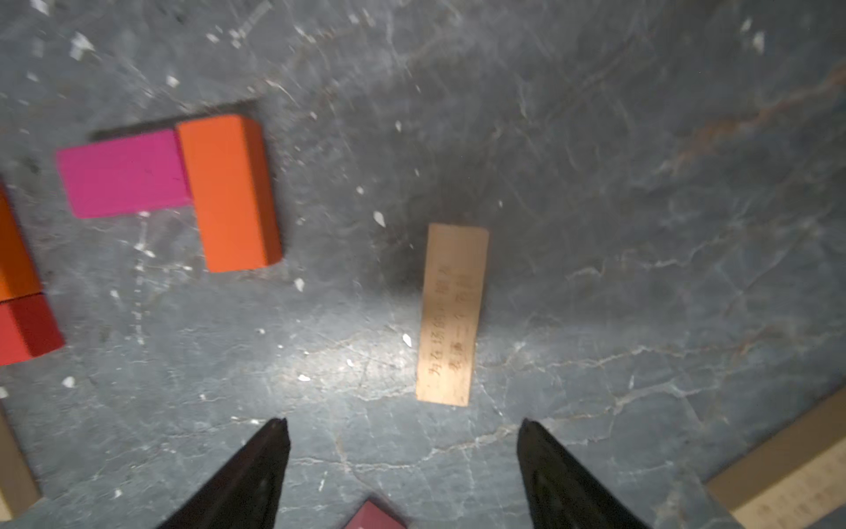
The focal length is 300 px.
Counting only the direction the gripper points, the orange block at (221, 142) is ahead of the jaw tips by 71 mm.
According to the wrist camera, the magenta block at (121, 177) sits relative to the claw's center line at 61 mm up.
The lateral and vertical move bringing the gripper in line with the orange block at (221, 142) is 80 mm left and 75 mm up.
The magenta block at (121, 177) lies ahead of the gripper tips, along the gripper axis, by 72 mm.
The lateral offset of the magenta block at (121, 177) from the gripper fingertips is 130 mm left.
